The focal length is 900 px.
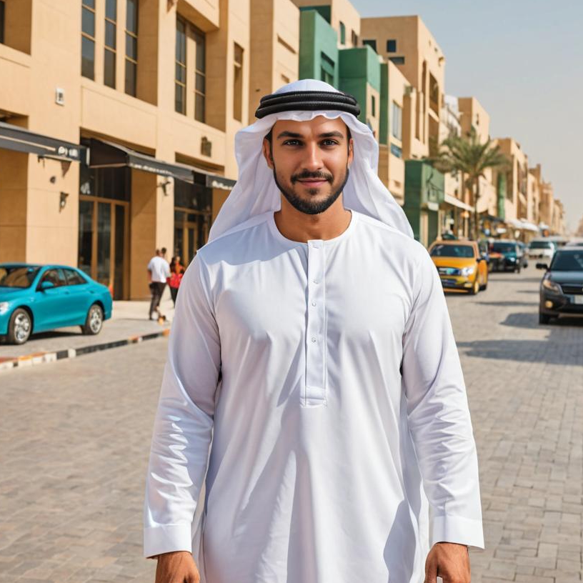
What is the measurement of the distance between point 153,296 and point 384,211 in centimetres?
1805

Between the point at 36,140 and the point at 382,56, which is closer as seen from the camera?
the point at 36,140

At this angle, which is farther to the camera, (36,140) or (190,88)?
(190,88)

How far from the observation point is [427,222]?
71797mm

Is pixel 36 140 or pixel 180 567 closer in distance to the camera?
pixel 180 567

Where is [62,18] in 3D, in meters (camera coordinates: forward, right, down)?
(21.36, -5.42, -6.47)

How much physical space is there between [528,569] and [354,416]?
2.95m

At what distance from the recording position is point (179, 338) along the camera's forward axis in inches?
94.4

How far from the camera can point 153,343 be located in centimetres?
1700

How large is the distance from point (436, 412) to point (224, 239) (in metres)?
0.75

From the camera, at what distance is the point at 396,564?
90.3 inches

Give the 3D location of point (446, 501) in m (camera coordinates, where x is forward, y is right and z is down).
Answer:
(2.25, 0.39, 0.52)

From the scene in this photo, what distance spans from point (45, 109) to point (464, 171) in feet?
196

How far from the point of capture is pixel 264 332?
229cm

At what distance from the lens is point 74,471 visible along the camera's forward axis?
6840mm

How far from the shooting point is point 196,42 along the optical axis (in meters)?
32.1

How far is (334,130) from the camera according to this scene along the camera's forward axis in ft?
8.10

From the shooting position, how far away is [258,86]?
123 ft

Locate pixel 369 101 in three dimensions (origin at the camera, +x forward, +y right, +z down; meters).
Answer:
(53.45, 4.60, -11.26)

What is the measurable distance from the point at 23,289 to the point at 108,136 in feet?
29.8

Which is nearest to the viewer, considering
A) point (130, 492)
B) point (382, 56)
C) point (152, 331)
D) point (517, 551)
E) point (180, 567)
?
point (180, 567)

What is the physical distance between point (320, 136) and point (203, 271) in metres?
0.49

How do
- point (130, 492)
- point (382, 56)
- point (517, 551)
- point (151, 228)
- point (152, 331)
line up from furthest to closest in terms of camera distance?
point (382, 56) → point (151, 228) → point (152, 331) → point (130, 492) → point (517, 551)
